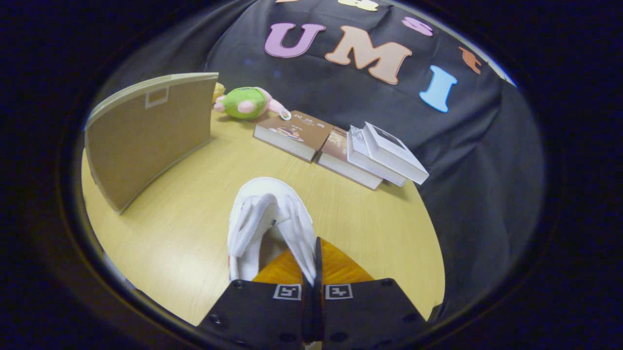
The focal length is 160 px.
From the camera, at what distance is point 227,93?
0.655 meters

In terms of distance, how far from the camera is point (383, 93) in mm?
556

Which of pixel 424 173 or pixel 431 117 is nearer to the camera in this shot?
pixel 424 173

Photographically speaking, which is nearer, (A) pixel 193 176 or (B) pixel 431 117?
(A) pixel 193 176

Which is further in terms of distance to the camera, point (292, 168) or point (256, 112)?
point (256, 112)

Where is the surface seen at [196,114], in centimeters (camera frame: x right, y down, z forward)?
(-21.1, -13.6, 20.4)

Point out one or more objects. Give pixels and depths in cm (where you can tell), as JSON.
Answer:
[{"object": "white slipper-style shoe", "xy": [258, 214]}, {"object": "tan cardboard storage box", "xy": [145, 136]}, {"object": "yellow wooden table", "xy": [379, 228], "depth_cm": 28.6}]

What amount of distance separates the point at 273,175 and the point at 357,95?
0.583 metres

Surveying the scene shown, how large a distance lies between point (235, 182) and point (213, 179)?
0.040 metres

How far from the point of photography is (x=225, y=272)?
13.5 cm

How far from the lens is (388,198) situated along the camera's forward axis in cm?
37.7

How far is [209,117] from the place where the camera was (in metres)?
0.244

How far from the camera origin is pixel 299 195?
0.896 feet

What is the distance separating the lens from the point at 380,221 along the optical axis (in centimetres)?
30.1

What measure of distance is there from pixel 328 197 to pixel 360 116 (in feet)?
1.778

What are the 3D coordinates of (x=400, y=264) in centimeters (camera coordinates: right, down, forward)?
(16.6, 18.6, 23.6)

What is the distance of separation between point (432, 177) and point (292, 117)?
75.6cm

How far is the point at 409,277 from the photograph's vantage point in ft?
0.707
